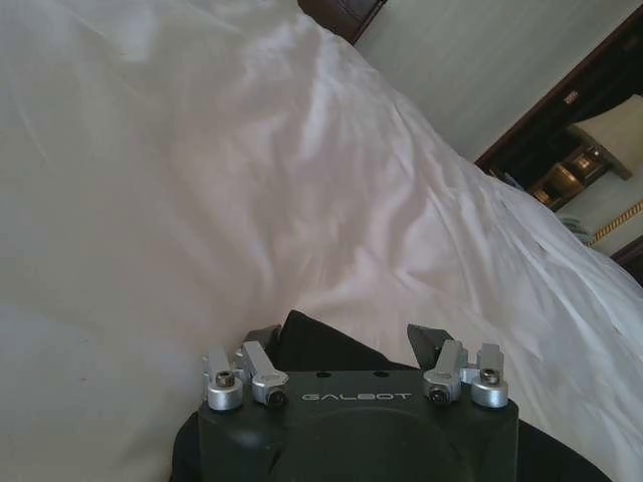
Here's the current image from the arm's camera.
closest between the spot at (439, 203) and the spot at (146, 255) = the spot at (146, 255)
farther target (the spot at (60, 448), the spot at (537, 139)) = the spot at (537, 139)
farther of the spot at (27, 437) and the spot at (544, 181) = the spot at (544, 181)
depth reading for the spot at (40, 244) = 13.3 cm
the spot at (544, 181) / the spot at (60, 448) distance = 274.7 cm
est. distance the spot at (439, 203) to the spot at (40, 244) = 50.5 cm
